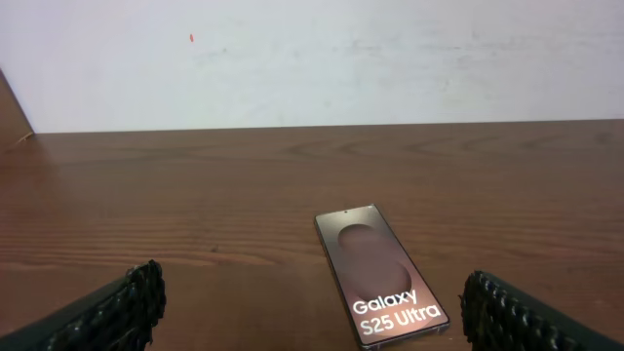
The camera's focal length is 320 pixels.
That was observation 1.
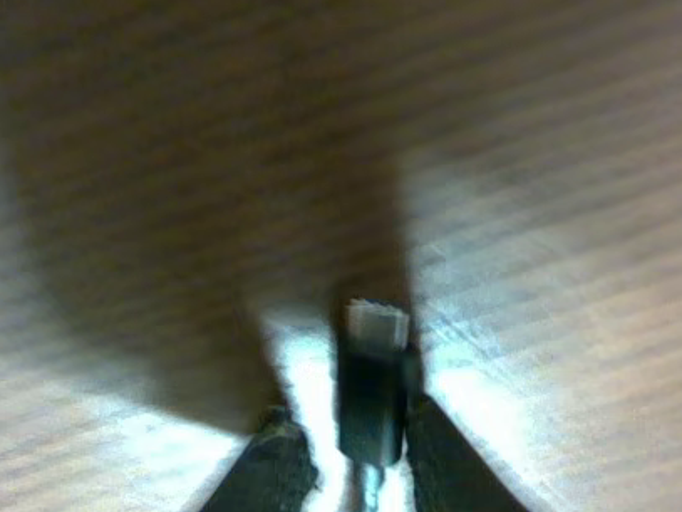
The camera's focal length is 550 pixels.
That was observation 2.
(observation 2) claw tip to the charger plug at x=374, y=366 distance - 2.1 centimetres
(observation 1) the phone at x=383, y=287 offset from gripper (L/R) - right: 6.0 centimetres
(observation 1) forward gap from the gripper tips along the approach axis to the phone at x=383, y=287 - 13.3 centimetres
